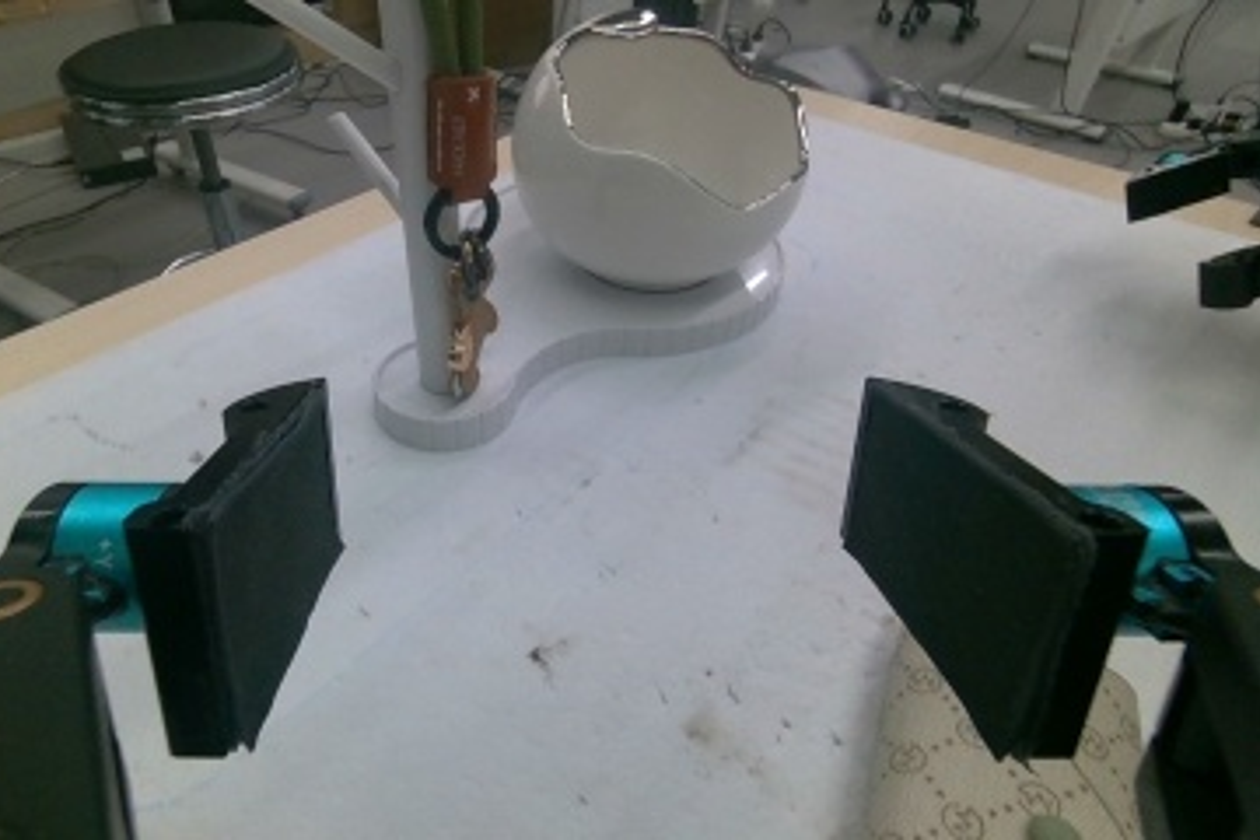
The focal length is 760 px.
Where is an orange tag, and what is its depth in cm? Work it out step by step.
Location: (460, 96)
Edges: (462, 78), (462, 201)
Size in pixels = 201 - 78 = 123 px
True size ≈ 3.6 cm
Distance = focal length · true size / size in pixels = 760 · 3.6 / 123 = 22.2 cm
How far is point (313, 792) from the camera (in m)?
0.199
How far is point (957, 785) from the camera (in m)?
0.177
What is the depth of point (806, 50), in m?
1.969
